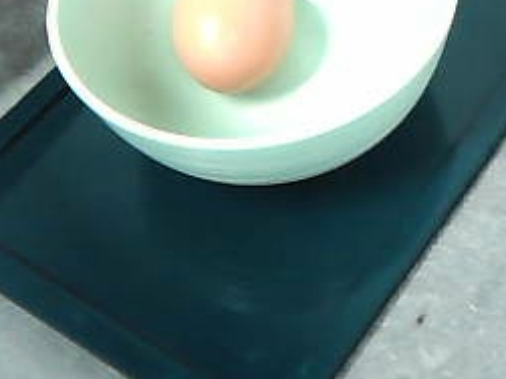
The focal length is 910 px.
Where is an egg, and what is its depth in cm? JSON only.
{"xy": [232, 11], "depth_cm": 31.9}
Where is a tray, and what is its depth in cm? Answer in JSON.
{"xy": [226, 297], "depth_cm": 30.4}
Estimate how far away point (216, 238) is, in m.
0.317
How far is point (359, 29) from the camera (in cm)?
34.3
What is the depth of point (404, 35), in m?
0.326
